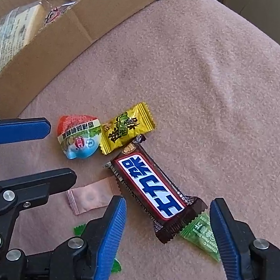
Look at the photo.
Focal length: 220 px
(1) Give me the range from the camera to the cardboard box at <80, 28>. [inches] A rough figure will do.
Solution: Depth: 7 in.
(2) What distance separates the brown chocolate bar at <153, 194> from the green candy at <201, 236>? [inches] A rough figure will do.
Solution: Somewhere around 2 in.
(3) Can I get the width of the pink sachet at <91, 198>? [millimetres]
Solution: Approximately 22 mm.
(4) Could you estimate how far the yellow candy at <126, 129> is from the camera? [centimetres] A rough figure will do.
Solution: That's 17 cm.
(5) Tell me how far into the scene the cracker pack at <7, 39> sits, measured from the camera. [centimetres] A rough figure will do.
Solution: It's roughly 17 cm from the lens.
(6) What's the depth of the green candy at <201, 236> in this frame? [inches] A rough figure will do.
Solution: The green candy at <201, 236> sits about 6 in away.
